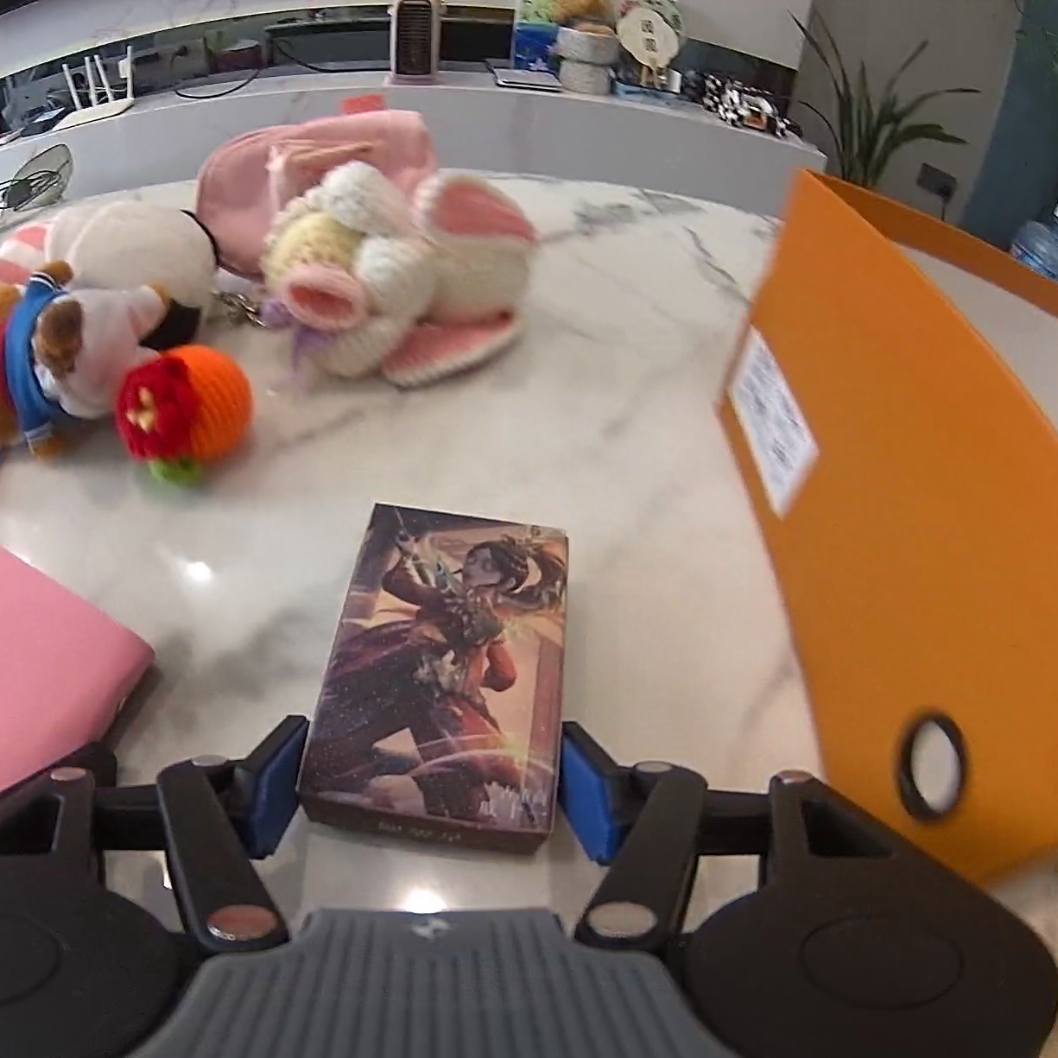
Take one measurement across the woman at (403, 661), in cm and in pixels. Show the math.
True size ≈ 3.9 cm
Endpoints: (336, 648), (512, 684)
Apparent size = √((512 - 336)² + (684 - 648)²) = 180 px
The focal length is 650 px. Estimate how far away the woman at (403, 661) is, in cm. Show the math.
Depth = focal length × true size / apparent size = 650 × 3.9 / 180 = 14.1 cm
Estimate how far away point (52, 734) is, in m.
0.141
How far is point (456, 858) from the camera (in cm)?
15.0
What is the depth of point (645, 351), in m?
0.282
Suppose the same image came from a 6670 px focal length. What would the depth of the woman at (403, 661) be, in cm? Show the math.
Depth = focal length × true size / apparent size = 6670 × 3.9 / 180 = 144.5 cm
